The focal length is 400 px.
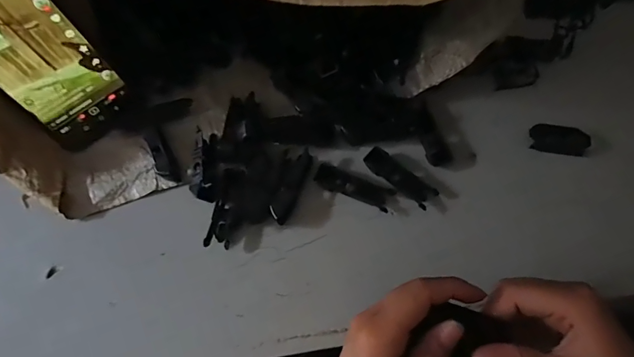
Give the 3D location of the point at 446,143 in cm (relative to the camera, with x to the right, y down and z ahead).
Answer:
(11.6, -3.1, 34.3)

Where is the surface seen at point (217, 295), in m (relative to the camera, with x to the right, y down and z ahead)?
(-0.078, 0.093, 0.324)

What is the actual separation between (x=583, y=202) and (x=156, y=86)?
0.396 m

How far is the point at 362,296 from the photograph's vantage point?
1.006ft

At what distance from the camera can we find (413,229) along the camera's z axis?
322mm

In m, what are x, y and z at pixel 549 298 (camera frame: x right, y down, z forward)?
(0.138, 0.071, 0.221)

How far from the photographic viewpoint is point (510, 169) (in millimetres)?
331

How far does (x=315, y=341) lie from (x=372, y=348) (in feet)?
0.304

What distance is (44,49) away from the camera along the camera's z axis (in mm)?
331

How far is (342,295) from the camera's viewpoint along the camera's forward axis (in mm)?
308

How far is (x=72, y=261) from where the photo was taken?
1.142ft

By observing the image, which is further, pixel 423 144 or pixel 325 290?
pixel 423 144

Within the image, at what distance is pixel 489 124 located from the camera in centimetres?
34.8

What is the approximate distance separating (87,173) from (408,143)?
0.927 feet

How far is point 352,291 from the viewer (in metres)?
0.309

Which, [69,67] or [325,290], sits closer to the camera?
[325,290]

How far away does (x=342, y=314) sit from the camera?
30.2cm

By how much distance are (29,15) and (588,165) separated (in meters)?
0.458

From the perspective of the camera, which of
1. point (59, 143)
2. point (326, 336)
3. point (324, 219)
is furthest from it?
point (59, 143)

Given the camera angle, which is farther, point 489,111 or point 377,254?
point 489,111

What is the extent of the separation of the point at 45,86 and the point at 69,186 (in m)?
0.082

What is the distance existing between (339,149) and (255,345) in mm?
175

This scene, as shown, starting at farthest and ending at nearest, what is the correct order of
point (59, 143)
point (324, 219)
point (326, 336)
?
point (59, 143) > point (324, 219) > point (326, 336)
